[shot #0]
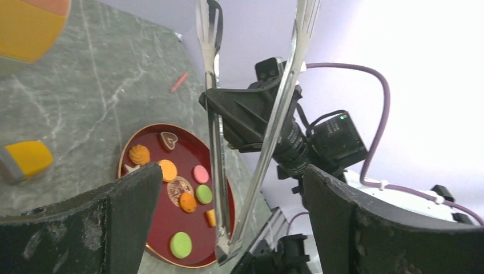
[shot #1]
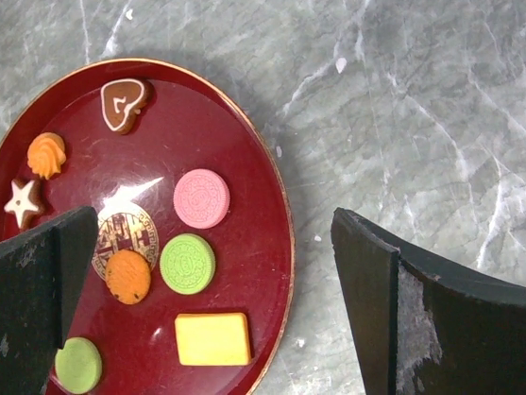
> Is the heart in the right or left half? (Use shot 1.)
Left
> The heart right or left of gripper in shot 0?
Left
